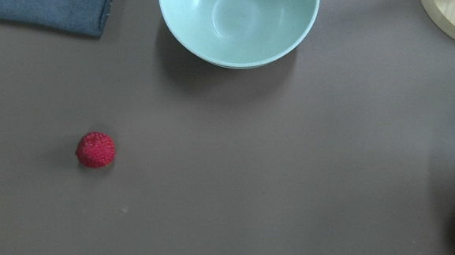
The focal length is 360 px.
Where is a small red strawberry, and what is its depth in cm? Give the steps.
Pixel: (95, 153)
Edges: (95, 131), (95, 167)
Apparent size = 167 − 131 = 36 px
Actual size ≈ 3.0 cm
Distance = focal length × actual size ÷ apparent size = 360 × 3.0 ÷ 36 = 30.0 cm
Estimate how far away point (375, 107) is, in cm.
34.7
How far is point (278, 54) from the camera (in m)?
0.294
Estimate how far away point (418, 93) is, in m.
0.350
